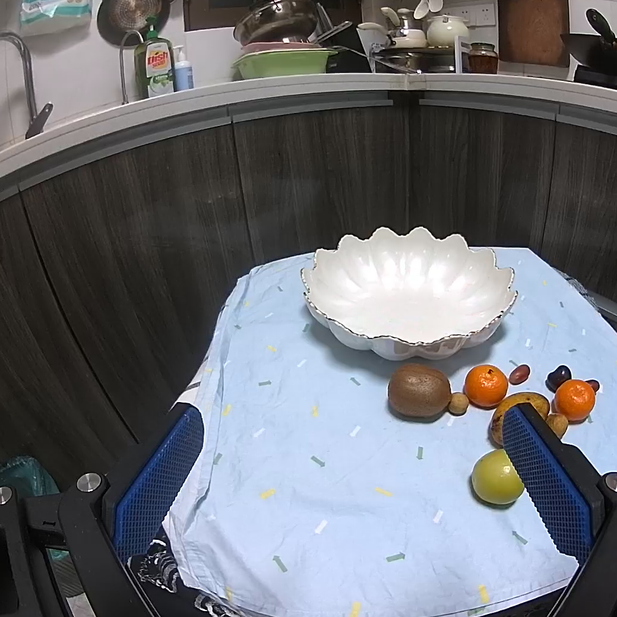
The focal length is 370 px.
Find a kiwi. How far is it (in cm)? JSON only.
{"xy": [417, 392], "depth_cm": 33.1}
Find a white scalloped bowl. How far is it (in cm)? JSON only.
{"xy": [391, 296], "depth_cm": 53.8}
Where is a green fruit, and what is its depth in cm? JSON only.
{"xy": [497, 483], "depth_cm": 24.2}
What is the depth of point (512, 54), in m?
0.935
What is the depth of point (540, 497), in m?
0.077
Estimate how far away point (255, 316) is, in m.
0.509
